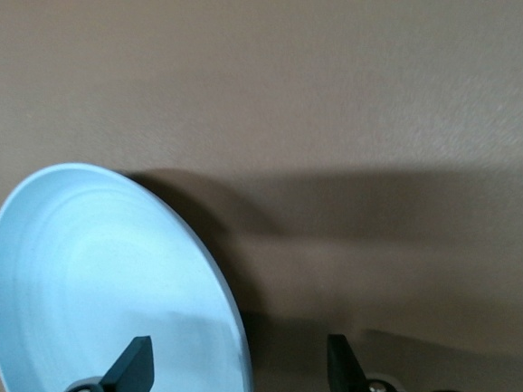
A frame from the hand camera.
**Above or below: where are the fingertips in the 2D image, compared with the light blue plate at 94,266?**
Below

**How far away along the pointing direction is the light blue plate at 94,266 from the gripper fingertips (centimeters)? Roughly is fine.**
Roughly 5 centimeters

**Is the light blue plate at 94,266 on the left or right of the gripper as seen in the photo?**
Left

